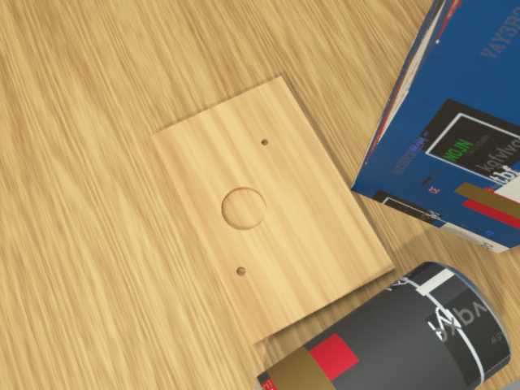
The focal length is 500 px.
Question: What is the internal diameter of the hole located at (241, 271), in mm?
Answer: 5 mm

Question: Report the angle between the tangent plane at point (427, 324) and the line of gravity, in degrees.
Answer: 75°

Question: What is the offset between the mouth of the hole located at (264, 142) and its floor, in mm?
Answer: 6 mm

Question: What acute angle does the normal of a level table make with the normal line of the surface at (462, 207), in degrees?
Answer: 90°

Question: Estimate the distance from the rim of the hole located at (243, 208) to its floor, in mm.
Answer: 5 mm

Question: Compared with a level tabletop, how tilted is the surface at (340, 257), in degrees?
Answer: 0°

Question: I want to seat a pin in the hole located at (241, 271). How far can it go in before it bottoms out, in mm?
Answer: 6 mm

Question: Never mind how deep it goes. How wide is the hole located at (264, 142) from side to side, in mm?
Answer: 4 mm

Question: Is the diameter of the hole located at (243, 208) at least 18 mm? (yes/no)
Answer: Yes

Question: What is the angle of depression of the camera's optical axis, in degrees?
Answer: 73°

